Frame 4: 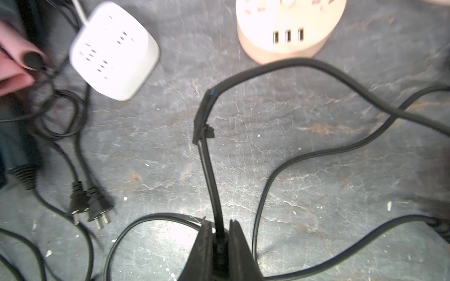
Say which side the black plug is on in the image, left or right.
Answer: left
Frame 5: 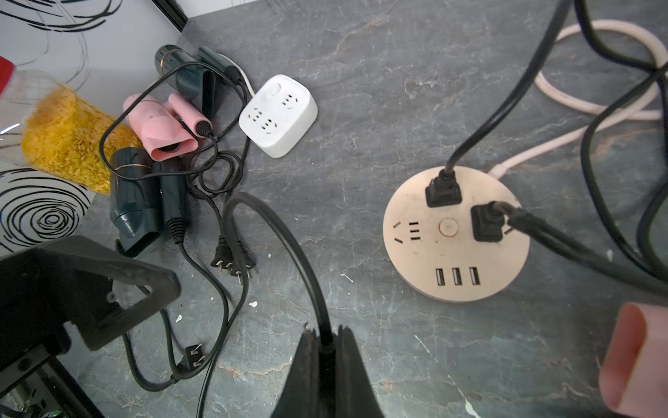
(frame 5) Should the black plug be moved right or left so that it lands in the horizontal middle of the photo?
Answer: left
